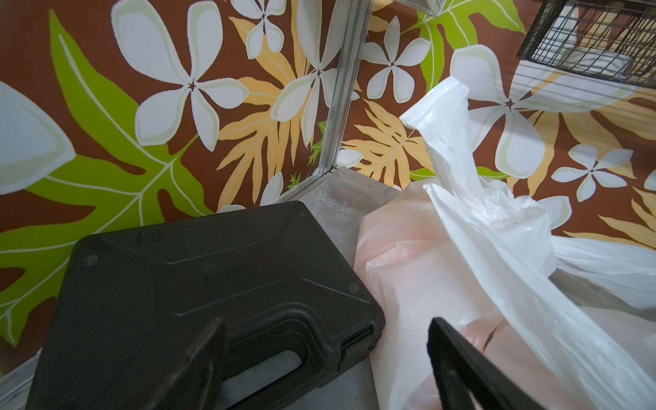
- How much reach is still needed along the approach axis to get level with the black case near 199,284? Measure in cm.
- 7.9 centimetres
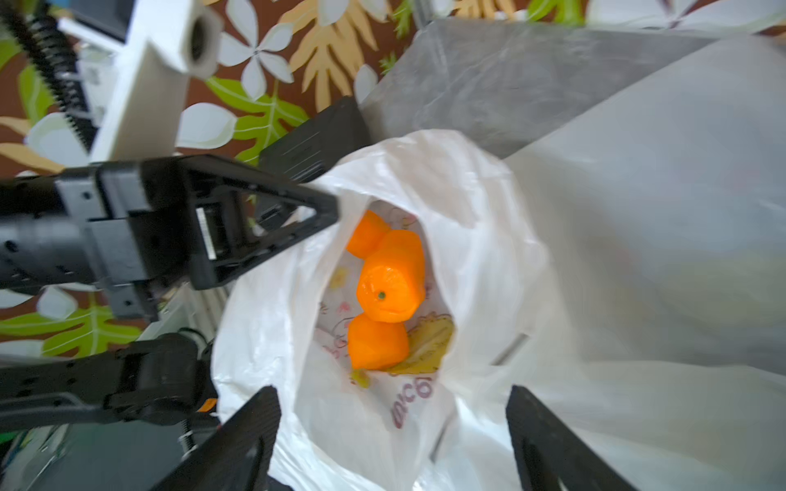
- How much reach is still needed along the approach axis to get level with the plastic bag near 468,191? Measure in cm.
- 11.1 centimetres
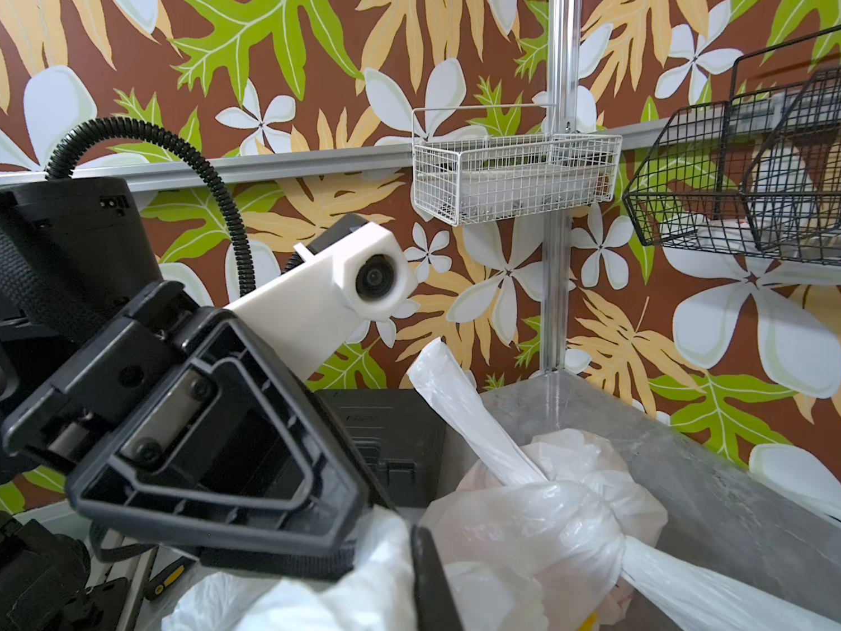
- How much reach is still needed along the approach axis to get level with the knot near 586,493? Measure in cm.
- 12.0 centimetres
